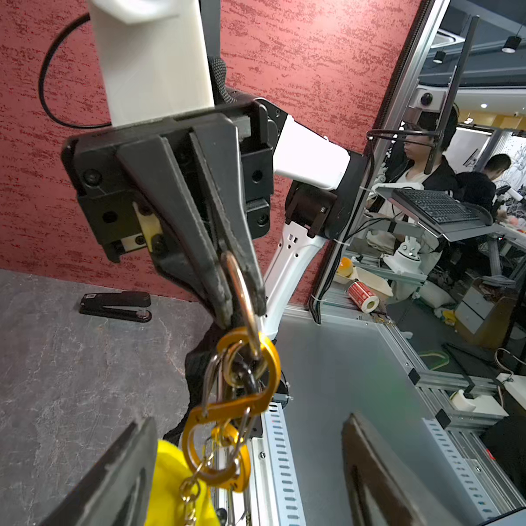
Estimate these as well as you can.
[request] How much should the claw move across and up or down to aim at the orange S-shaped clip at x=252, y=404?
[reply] 0.001m to the right, 0.005m up
